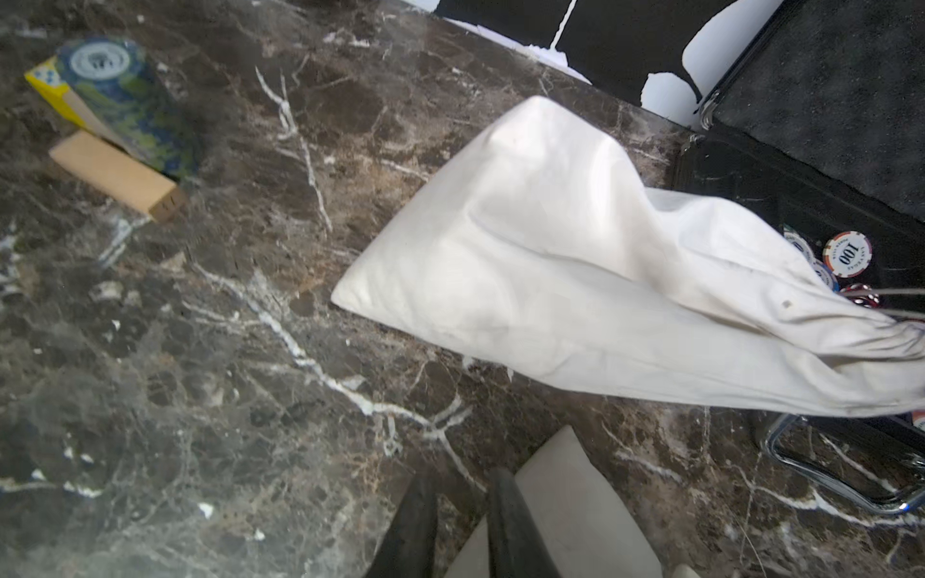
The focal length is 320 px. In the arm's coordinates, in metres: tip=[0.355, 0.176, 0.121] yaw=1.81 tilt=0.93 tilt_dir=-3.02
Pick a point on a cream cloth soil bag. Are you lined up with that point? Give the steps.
Cream cloth soil bag: pixel (583, 278)
Spot straight below the gripper: (432, 474)
Error right in the image ≈ 0.058 m
Error up in the image ≈ 0.076 m
Image right, in the arm's axes = (cos(yaw), sin(yaw)) = (cos(1.81), sin(1.81)) = (-0.237, 0.972)
Image up, in the arm's axes = (-sin(yaw), cos(yaw)) = (-0.972, -0.237)
Move = error right · image right + error up · image up = 0.058 · (-0.237, 0.972) + 0.076 · (-0.972, -0.237) = (-0.088, 0.038) m
Target = tip + move = (0.355, 0.176) + (-0.088, 0.038) = (0.267, 0.214) m
Distance to move = √((-0.088)² + 0.038²) = 0.096 m
Lined up (within 0.02 m)? 0.096 ≥ 0.02, so no
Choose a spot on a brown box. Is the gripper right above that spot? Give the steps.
Brown box: pixel (91, 159)
Spot straight below the gripper: (432, 474)
Error right in the image ≈ -0.230 m
Error up in the image ≈ 0.169 m
Image right, in the arm's axes = (cos(yaw), sin(yaw)) = (cos(1.81), sin(1.81)) = (-0.237, 0.972)
Image up, in the arm's axes = (-sin(yaw), cos(yaw)) = (-0.972, -0.237)
Move = error right · image right + error up · image up = -0.230 · (-0.237, 0.972) + 0.169 · (-0.972, -0.237) = (-0.110, -0.264) m
Target = tip + move = (0.355, 0.176) + (-0.110, -0.264) = (0.245, -0.088) m
Distance to move = √((-0.110)² + (-0.264)²) = 0.286 m
Lined up (within 0.02 m)? 0.286 ≥ 0.02, so no
